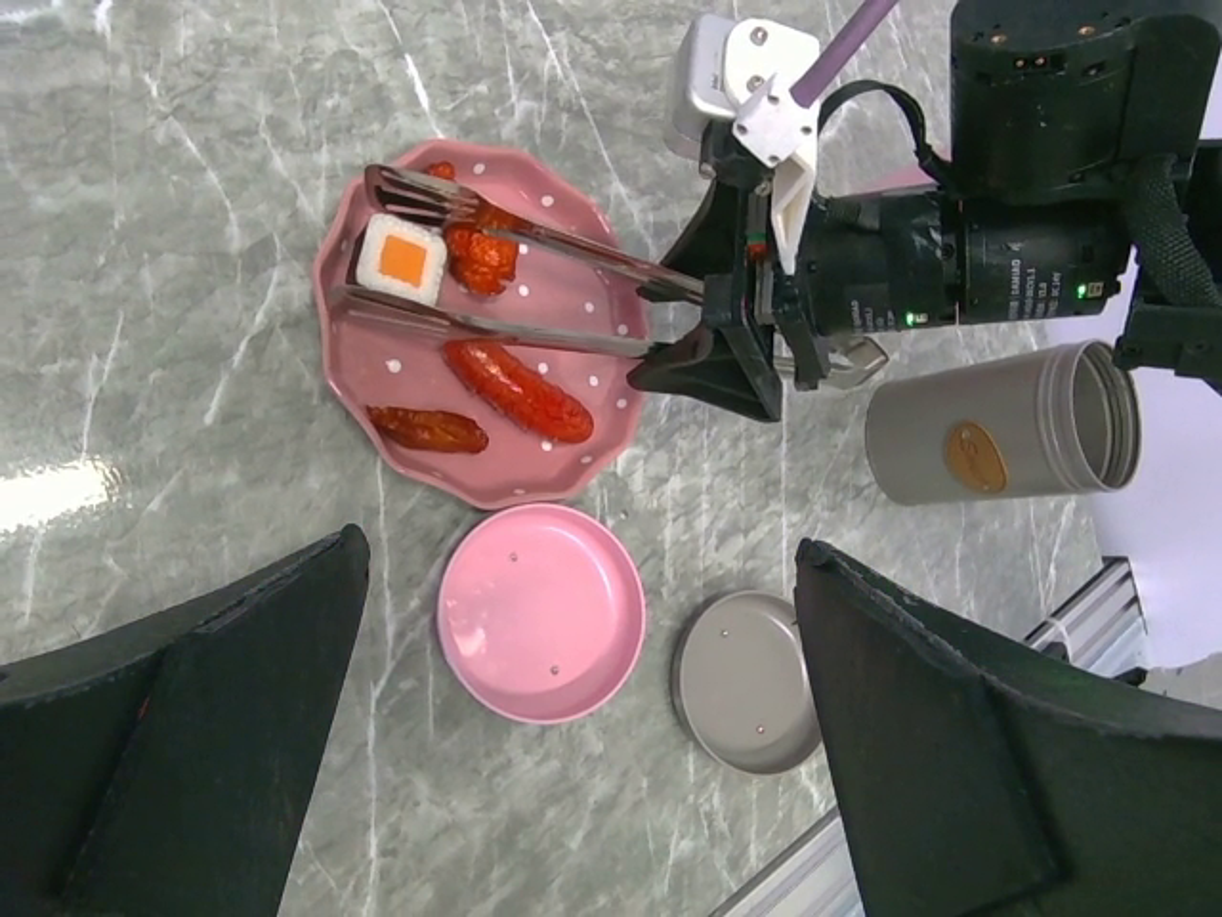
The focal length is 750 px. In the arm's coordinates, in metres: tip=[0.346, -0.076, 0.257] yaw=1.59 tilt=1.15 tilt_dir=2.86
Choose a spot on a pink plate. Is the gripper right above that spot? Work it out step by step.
Pink plate: at (541, 602)
Going straight down, the gripper lands at: (308, 574)
Offset right in the image ≈ 0.121 m
Offset up in the image ≈ -0.012 m
Image right, in the arm's axes = (cos(yaw), sin(yaw)) = (cos(1.59), sin(1.59)) = (-0.019, 1.000)
Image up, in the arm's axes = (-sin(yaw), cos(yaw)) = (-1.000, -0.019)
Move = offset right · image right + offset up · image up = 0.121 · (-0.019, 1.000) + (-0.012) · (-1.000, -0.019) = (0.010, 0.121) m
Target = tip + move = (0.346, -0.076) + (0.010, 0.121) = (0.356, 0.045) m
Distance to move = √(0.010² + 0.121²) = 0.121 m
Lined up (within 0.02 m)? 0.121 ≥ 0.02, so no
